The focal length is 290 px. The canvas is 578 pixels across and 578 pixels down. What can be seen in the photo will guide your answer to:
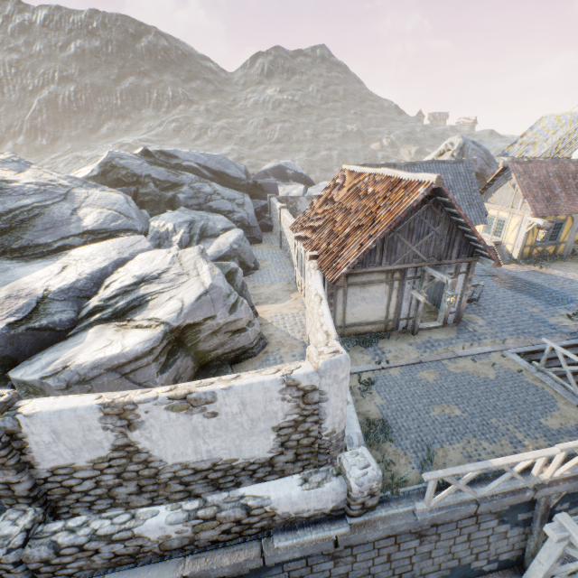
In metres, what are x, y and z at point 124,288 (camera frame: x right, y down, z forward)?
(-5.59, -0.02, 9.80)

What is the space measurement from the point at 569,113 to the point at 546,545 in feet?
98.3

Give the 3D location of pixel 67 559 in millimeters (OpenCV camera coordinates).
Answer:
(-3842, 4687, 5008)

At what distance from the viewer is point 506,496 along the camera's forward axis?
6223 mm

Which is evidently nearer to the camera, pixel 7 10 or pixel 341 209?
pixel 341 209

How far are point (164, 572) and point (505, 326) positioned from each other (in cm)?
1358

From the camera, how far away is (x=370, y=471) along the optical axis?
5.59m

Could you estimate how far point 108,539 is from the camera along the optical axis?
502cm

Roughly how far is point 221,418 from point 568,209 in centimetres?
2239

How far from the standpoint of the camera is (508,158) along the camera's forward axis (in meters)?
66.8

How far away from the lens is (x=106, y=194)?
653 inches

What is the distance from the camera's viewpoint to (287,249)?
19969mm

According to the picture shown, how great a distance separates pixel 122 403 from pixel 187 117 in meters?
84.7

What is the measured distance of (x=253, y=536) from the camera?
571 centimetres

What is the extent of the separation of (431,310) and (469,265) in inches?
121

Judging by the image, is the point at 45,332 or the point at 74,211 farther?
the point at 74,211

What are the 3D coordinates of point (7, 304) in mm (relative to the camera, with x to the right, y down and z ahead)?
(-8350, 469, 8578)

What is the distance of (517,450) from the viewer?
7.14 metres

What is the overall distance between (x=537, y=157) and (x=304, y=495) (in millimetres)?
28420

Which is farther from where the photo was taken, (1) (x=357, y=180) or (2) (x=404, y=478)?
(1) (x=357, y=180)

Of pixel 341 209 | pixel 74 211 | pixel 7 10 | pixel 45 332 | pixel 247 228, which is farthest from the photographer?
pixel 7 10

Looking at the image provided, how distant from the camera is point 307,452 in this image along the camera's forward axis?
253 inches

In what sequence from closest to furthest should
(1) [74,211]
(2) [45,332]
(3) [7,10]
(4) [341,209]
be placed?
(2) [45,332]
(4) [341,209]
(1) [74,211]
(3) [7,10]
